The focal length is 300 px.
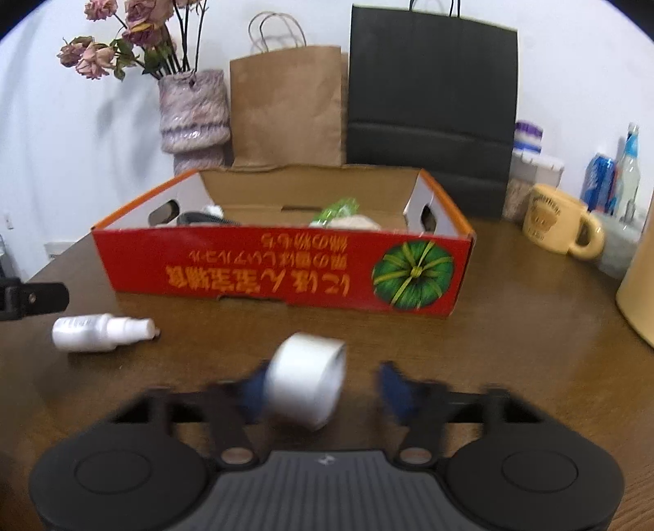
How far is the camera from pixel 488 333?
21.6 centimetres

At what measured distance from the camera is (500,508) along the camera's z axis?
3.7 centimetres

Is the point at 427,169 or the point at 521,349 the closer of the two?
the point at 521,349

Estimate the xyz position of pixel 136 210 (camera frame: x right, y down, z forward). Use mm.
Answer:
(-212, -94, 279)

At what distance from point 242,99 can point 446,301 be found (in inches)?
19.06

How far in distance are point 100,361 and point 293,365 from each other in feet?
0.557

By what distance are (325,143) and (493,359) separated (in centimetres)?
41.0

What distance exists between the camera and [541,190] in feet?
1.134

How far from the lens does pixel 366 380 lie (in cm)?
18.3

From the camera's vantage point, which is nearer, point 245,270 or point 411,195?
point 245,270

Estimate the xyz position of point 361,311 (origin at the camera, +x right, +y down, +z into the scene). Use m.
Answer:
(0.025, 0.014, 0.238)

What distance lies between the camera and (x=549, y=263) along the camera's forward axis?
1.049 feet

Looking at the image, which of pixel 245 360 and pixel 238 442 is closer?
pixel 238 442

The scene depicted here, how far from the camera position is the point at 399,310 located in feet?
0.760

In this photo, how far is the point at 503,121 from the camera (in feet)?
1.105

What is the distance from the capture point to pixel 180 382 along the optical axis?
0.176m

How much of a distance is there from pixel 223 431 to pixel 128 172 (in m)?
0.805

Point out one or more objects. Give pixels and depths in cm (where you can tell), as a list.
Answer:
- yellow mug [560, 223]: 32.6 cm
- white tape roll [307, 378]: 13.0 cm
- red cardboard box [282, 272]: 22.1 cm
- cream jug [640, 282]
